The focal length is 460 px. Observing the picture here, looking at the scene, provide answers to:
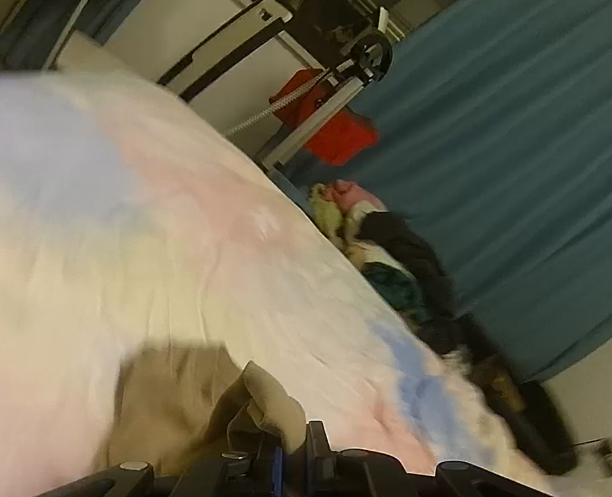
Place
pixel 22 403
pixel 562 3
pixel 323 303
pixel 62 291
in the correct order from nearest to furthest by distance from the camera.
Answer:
1. pixel 22 403
2. pixel 62 291
3. pixel 323 303
4. pixel 562 3

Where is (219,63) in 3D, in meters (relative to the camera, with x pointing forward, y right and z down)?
(1.323, -0.256, -0.573)

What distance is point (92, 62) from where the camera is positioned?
130.1 centimetres

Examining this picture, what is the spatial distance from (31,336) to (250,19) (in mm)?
1431

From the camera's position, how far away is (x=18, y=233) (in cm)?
33.2

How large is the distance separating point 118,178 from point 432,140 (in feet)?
5.106

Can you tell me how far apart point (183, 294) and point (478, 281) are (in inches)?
71.01

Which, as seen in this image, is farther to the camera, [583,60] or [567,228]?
[567,228]

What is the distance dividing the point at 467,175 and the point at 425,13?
75.2 cm

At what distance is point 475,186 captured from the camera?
1.888 m

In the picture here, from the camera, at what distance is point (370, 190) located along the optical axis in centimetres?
192.6

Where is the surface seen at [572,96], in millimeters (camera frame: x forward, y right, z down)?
(1678, 1132, -694)

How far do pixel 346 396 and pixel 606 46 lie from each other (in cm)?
194.1

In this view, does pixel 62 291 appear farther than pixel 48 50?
No

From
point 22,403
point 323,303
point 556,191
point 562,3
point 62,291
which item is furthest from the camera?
point 556,191

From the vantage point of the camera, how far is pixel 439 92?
5.737 ft

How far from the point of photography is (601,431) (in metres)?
1.663

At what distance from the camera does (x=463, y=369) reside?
1758mm

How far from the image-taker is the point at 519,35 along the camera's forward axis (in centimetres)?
161.4

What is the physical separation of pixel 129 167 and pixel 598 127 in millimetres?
1949

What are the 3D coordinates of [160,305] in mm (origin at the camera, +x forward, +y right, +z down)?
(431, -141, 53)

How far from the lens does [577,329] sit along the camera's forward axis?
2.044m
